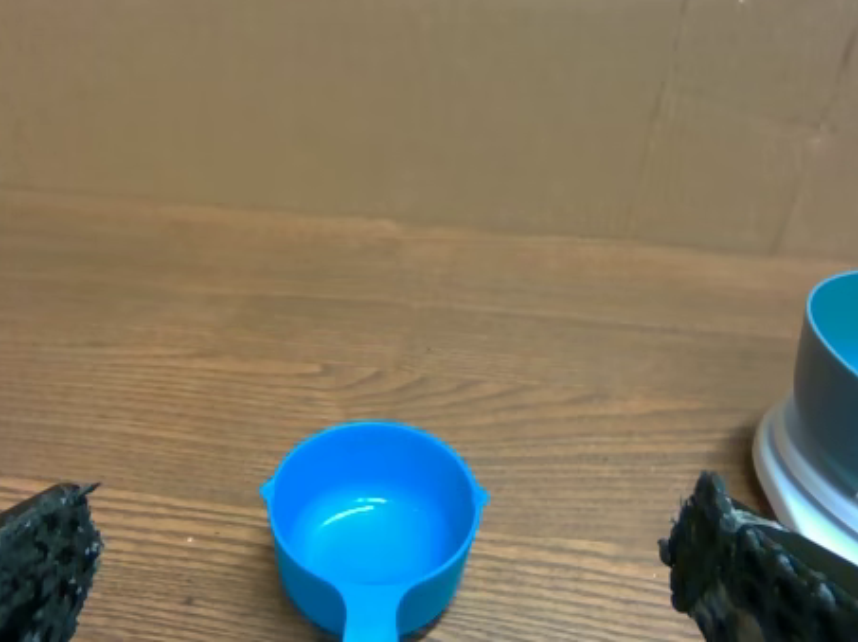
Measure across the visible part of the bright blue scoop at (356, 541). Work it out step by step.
True size ≈ 8.9 cm
Endpoints: (296, 602), (449, 450)
Size in the image = sqrt((449 - 296)^2 + (602 - 450)^2) = 216 px
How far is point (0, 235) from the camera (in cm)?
55.0
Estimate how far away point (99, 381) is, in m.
0.38
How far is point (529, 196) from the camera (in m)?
0.60
